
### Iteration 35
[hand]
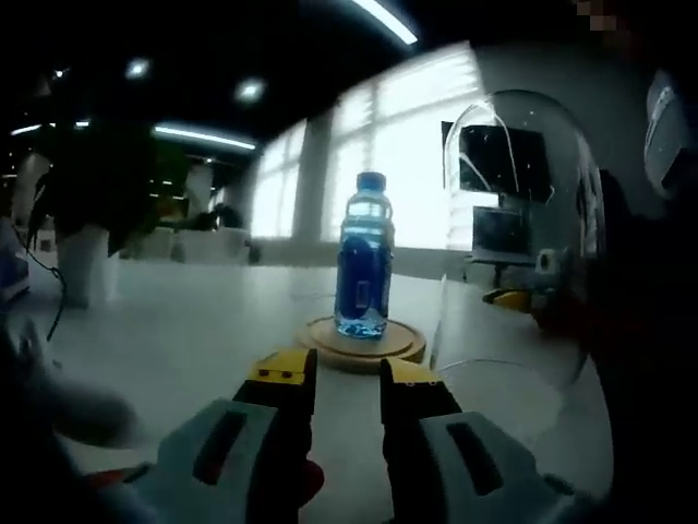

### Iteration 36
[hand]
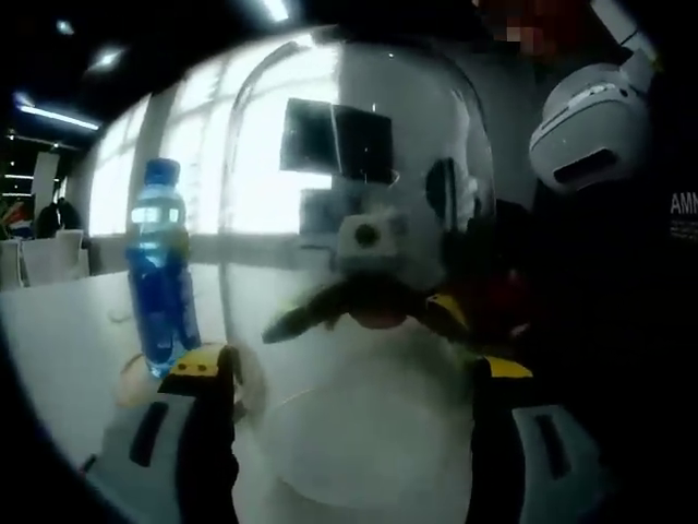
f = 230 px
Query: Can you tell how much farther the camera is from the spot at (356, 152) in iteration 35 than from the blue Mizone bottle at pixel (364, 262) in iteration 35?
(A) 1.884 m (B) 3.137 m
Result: (A) 1.884 m
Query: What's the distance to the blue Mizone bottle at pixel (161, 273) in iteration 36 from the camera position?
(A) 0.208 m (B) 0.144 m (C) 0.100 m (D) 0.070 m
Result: (B) 0.144 m
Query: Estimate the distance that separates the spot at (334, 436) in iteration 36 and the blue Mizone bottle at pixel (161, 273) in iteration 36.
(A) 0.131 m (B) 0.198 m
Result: (B) 0.198 m
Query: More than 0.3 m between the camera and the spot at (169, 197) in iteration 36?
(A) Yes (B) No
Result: (B) No
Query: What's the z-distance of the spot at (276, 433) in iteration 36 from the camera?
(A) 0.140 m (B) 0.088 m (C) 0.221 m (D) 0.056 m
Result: (A) 0.140 m
